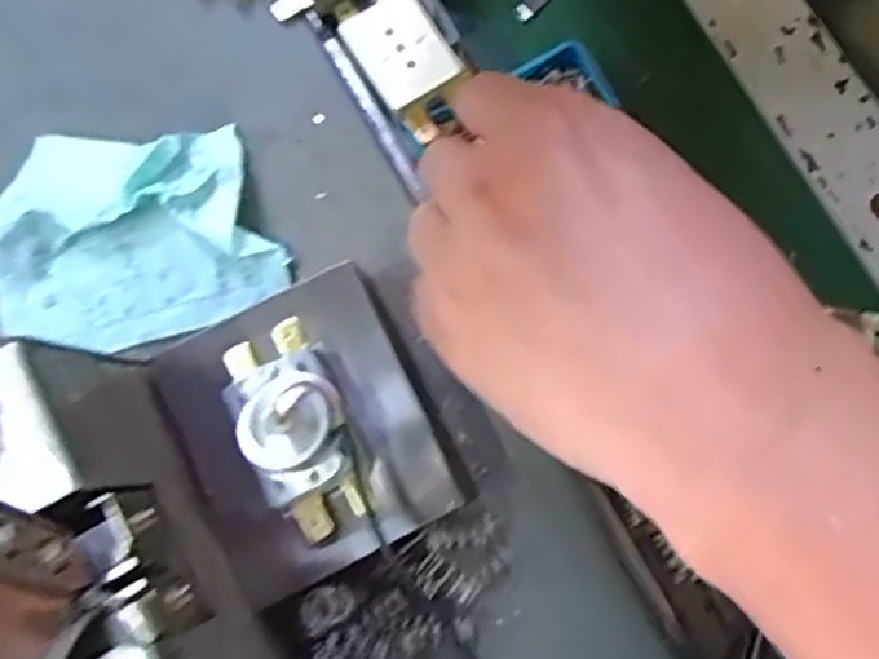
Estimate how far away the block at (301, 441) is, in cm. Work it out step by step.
Opposite edges: (245, 310), (366, 557)
Physical span ≈ 8.3 cm
Span in pixels = √((366 − 245)² + (557 − 310)²) = 275 px
Focal length ≈ 880 px
Distance from the camera = focal length × physical span ÷ span in pixels = 880 × 8.3 ÷ 275 = 26.6 cm
